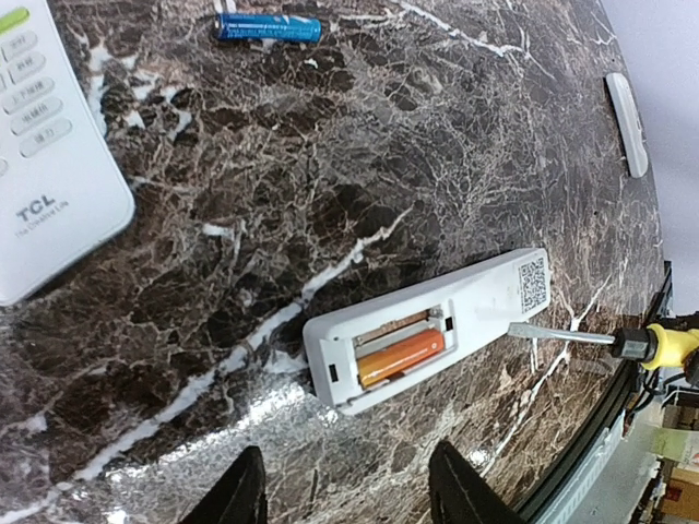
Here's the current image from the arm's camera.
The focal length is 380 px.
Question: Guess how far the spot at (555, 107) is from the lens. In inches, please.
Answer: Depth: 9.9 inches.

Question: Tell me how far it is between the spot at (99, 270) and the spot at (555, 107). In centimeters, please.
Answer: The distance is about 31.9 centimeters.

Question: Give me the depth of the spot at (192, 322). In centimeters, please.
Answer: About 11.9 centimeters.

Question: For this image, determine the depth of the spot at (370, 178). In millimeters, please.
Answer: Close to 157 millimeters.

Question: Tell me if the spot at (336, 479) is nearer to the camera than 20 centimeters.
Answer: yes

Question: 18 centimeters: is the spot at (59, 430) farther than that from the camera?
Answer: no

